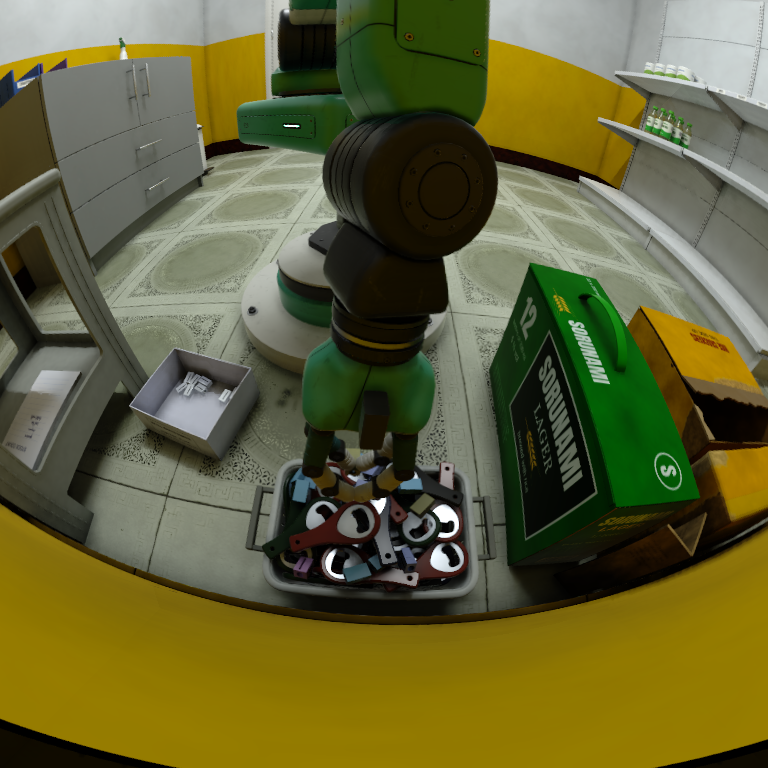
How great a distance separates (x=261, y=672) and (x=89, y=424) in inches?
23.84

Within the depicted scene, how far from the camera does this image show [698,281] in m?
1.002

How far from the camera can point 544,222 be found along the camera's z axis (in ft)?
4.277

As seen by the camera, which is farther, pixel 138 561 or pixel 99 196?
pixel 99 196

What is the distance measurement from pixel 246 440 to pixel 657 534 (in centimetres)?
58.4

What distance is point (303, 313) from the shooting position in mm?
630

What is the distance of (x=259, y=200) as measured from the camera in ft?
4.145

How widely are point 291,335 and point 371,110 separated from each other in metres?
0.535

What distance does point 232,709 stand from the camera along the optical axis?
0.015 m

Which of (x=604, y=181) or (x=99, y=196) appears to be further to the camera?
(x=604, y=181)

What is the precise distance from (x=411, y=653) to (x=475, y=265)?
1.010 meters

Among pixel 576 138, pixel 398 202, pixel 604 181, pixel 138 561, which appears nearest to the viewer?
pixel 398 202

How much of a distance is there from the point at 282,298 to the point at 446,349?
0.361 meters

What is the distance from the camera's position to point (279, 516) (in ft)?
1.219

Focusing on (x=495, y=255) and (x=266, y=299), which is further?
(x=495, y=255)

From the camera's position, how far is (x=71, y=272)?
0.324 meters

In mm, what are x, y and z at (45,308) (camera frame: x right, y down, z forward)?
(-1279, -285, 760)

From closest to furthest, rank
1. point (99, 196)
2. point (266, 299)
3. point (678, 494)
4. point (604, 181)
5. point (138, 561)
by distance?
point (678, 494)
point (138, 561)
point (266, 299)
point (99, 196)
point (604, 181)

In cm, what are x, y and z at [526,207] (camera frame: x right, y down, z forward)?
(72.8, -90.2, 142.2)

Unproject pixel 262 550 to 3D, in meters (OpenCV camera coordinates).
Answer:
(-0.142, 0.194, 0.335)

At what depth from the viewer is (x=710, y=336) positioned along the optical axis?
0.416 m

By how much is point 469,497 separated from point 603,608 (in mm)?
286

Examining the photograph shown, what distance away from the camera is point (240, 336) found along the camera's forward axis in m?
0.680
